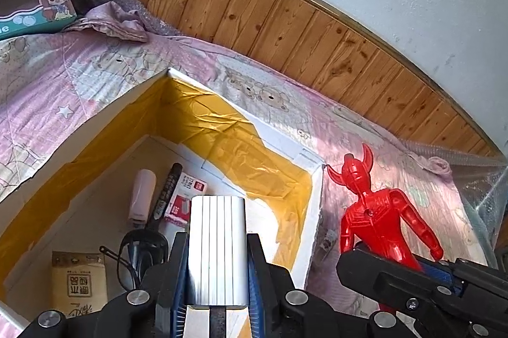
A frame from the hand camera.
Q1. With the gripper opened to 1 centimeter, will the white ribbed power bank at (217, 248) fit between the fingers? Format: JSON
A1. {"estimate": false}

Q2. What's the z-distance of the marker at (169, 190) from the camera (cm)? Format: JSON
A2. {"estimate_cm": 35.8}

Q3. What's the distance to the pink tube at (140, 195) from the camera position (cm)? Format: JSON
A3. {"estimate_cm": 31.4}

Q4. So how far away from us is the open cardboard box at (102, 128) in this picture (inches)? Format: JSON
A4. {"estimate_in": 10.9}

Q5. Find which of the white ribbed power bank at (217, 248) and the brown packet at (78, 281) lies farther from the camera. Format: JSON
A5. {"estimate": "brown packet"}

